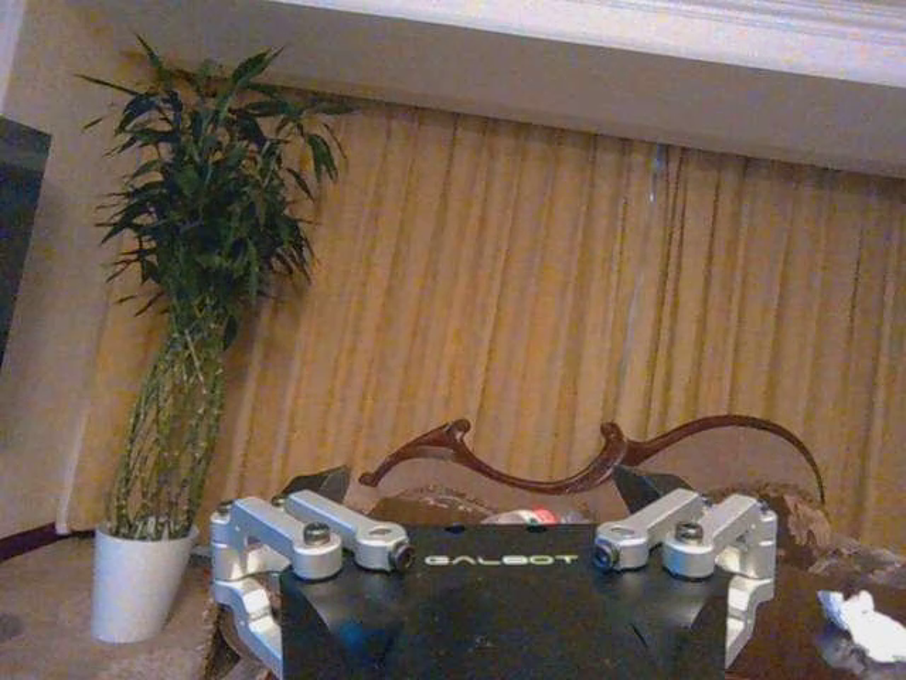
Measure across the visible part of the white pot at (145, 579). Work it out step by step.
Physical size ≈ 33.7 cm
Edge pixels: (145, 541), (145, 638)
Size in the image = 638 − 541 = 97 px
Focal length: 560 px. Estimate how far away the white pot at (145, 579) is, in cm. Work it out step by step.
Distance = focal length × physical size / size in the image = 560 × 33.7 / 97 = 194.6 cm
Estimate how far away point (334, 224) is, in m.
2.71
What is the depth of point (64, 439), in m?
2.54
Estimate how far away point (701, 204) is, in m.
2.69
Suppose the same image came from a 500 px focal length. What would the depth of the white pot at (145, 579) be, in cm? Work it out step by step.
Distance = focal length × physical size / size in the image = 500 × 33.7 / 97 = 173.7 cm
